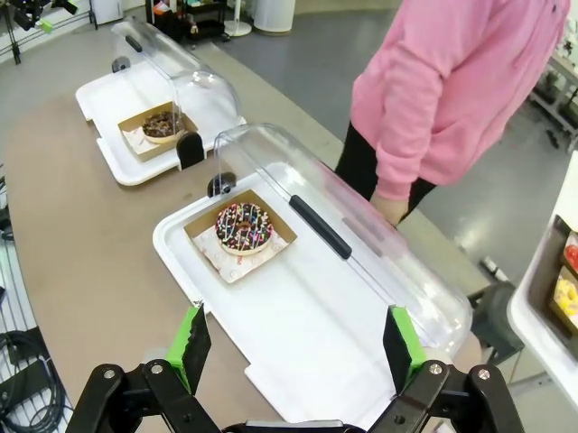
For a robot that picked up the sprinkled donut at pixel column 244, row 229, which way would it carry it to reach the cardboard box at pixel column 145, row 151, left or right in the frame?
Answer: Left
Given the sprinkled donut at pixel column 244, row 229, is the cardboard box at pixel column 145, row 151 down or up from it in the picture?
Answer: Up
Would the sprinkled donut at pixel column 244, row 229 be narrow enough to fit between fingers spread 0.14 m apart?
Answer: Yep
